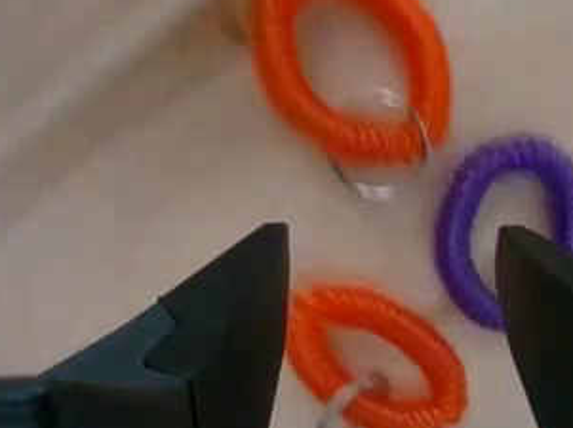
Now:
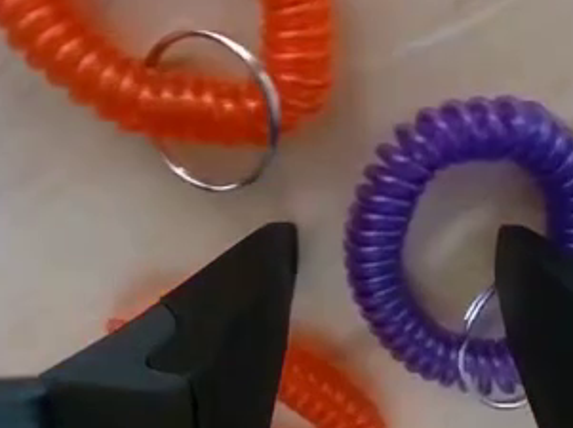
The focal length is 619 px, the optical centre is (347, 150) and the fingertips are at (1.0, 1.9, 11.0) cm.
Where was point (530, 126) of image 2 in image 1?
[545, 155]
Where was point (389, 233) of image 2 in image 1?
[460, 226]
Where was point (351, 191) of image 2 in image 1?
[438, 198]
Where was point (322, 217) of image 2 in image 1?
[423, 216]
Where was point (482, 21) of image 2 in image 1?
[522, 93]
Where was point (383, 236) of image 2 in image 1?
[457, 229]
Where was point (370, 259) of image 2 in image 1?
[448, 245]
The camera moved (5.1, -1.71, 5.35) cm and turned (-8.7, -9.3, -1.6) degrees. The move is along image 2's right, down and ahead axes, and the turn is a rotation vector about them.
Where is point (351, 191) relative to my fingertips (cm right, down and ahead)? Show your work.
Match in image 1: (438, 198)
Lens distortion: small
Corrected for the turn = (438, 198) rotated by (8.7, 9.3, 1.6) degrees = (544, 108)
Disparity in x = 544 - 351 = 193 px
Pixels from centre = 544 - 347 = 197 px
Depth = (focal length × move right - pixels from centre × move ahead) / disparity = (619 × 5.1 - 197 × 5.35) / 193 = (3156.9 - 1053.95) / 193 = 2102.95 / 193 = 10.9 cm
Right of the camera = (x - centre x) × depth / focal length = (351 - 347) × 10.9 / 619 = 0.1 cm
Down from the camera = (y - centre y) × depth / focal length = (191 - 150) × 10.9 / 619 = 0.7 cm
From the fingertips = (right, down, depth) - fingertips = (0.1, 0.7, 10.9) - (1.0, 1.9, 11.0) = (-0.9, -1.2, -0.1) cm
Between the fingers? maybe
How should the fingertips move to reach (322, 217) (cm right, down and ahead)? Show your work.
Match in image 1: (423, 216)
Lens distortion: small
Corrected for the turn = (423, 216) rotated by (8.7, 9.3, 1.6) degrees = (527, 126)
Disparity in x = 527 - 322 = 205 px
Pixels from centre = 527 - 347 = 180 px
Depth = (focal length × move right - pixels from centre × move ahead) / disparity = (619 × 5.1 - 180 × 5.35) / 205 = (3156.9 - 963) / 205 = 2193.9 / 205 = 10.7 cm
Right of the camera = (x - centre x) × depth / focal length = (322 - 347) × 10.7 / 619 = -0.4 cm
Down from the camera = (y - centre y) × depth / focal length = (217 - 150) × 10.7 / 619 = 1.2 cm
From the fingertips = (right, down, depth) - fingertips = (-0.4, 1.2, 10.7) - (1.0, 1.9, 11.0) = (-1.4, -0.7, -0.3) cm
Between the fingers? yes
